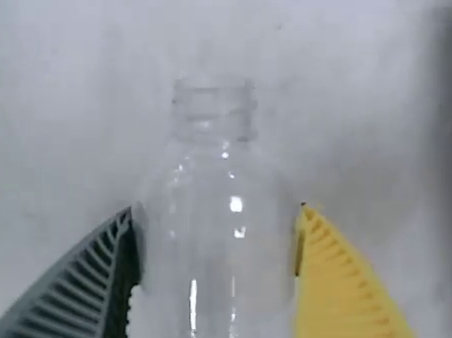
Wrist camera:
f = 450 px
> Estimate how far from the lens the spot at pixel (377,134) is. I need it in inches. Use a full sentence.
The range from the camera to the spot at pixel (377,134) is 6.7 inches.
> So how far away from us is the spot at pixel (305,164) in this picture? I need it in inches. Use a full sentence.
The spot at pixel (305,164) appears at a camera distance of 6.7 inches.
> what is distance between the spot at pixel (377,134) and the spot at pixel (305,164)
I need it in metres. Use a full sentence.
The distance separating the spot at pixel (377,134) and the spot at pixel (305,164) is roughly 0.028 metres.
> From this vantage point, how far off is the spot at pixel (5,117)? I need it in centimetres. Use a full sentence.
Along the camera's viewing axis, the spot at pixel (5,117) is 17.4 centimetres out.
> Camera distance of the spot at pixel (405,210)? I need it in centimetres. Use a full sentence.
The distance between the lens and the spot at pixel (405,210) is 16.9 centimetres.
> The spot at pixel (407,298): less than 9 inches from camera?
Yes
